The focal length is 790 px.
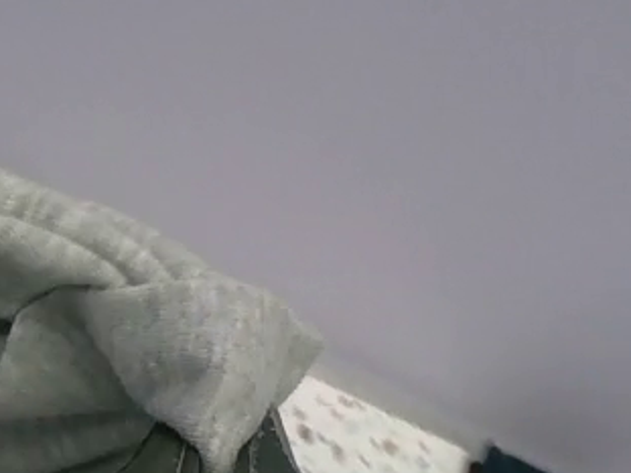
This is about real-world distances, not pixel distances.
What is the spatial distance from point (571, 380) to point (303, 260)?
354 mm

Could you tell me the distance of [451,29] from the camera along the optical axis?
568 millimetres

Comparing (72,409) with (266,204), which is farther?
(266,204)

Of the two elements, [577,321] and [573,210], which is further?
[577,321]

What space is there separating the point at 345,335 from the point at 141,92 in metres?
0.35

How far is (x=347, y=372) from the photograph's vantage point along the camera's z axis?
85.9 cm

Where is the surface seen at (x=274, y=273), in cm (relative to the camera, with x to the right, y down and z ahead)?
(-4.0, 3.6, 76.1)

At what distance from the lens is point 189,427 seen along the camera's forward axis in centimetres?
11.6

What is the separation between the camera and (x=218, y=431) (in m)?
0.12

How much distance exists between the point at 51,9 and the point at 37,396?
0.47 m

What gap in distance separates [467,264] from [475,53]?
0.23 m

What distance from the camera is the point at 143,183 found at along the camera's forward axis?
2.233ft

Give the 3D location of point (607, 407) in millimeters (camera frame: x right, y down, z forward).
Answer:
(338, 198, 925)

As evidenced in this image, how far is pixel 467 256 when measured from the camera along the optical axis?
0.74 meters

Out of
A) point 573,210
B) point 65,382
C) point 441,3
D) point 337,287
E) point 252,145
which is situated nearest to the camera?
point 65,382

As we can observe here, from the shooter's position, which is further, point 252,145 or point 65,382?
point 252,145

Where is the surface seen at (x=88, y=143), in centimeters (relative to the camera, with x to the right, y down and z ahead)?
(-18.8, -7.7, 64.9)

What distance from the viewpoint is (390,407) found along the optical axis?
2.847 feet

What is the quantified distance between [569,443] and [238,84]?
65.4cm

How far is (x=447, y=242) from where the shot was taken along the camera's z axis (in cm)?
72.7

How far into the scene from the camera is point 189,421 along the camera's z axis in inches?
4.56

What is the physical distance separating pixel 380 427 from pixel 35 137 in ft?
1.50

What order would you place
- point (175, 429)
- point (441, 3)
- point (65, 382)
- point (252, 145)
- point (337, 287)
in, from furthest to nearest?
point (337, 287), point (252, 145), point (441, 3), point (65, 382), point (175, 429)
